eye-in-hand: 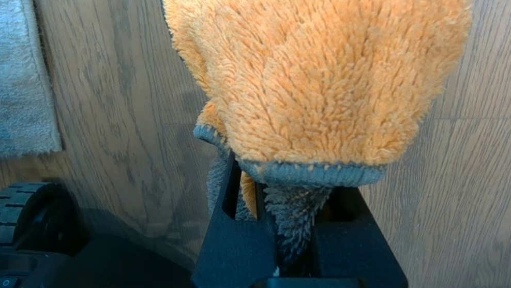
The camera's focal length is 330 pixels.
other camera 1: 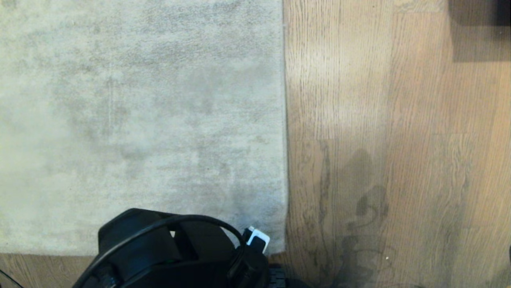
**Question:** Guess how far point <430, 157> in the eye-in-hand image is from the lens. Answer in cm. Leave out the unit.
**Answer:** 48.8

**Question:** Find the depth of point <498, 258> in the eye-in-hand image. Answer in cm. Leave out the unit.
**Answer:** 56.4

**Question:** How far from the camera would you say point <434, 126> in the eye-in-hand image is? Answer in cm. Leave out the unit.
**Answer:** 46.6

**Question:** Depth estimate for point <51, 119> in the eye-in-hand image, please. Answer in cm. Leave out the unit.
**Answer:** 46.1

